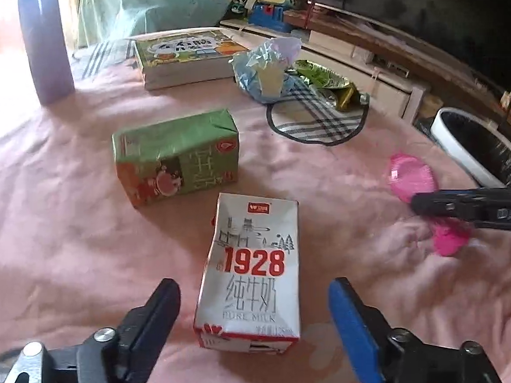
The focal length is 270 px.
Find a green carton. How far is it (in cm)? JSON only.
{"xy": [177, 156], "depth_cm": 16.7}
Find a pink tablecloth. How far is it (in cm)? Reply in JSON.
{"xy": [45, 240], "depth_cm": 15.6}
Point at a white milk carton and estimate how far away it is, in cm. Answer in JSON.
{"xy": [252, 271], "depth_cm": 12.4}
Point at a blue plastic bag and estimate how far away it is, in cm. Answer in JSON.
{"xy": [265, 68], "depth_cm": 24.9}
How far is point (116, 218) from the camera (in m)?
0.177
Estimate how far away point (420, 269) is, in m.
0.168
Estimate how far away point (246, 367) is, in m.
0.123
